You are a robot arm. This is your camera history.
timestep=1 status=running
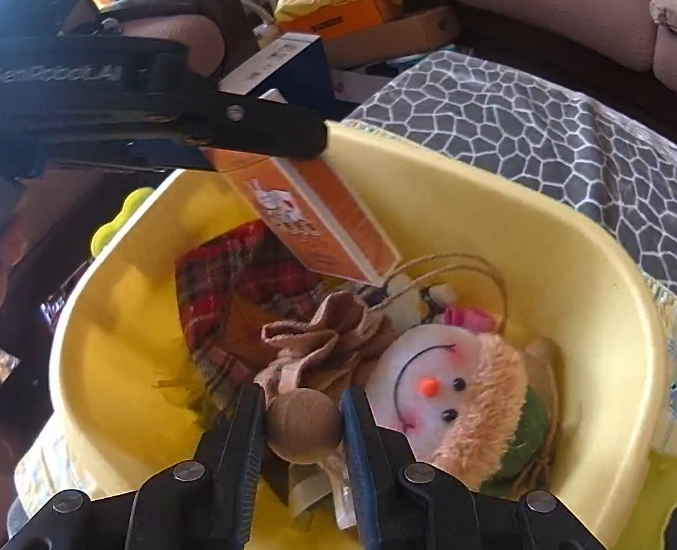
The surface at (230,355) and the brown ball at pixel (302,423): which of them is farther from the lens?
surface at (230,355)
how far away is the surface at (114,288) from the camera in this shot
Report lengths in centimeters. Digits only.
19.6
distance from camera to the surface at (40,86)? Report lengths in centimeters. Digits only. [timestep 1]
6.6
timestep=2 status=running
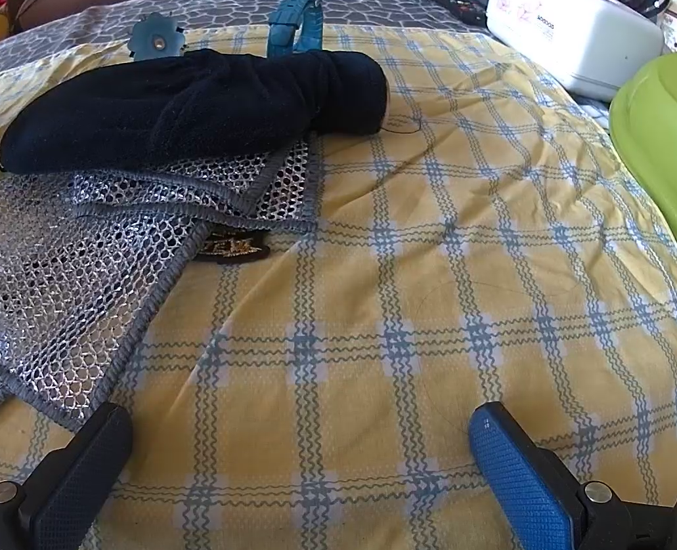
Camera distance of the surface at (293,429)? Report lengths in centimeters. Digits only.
10.6
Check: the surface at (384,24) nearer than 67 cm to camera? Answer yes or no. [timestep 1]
No
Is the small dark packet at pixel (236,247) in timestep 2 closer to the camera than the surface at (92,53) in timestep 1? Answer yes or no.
No
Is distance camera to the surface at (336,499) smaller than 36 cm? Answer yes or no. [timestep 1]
Yes
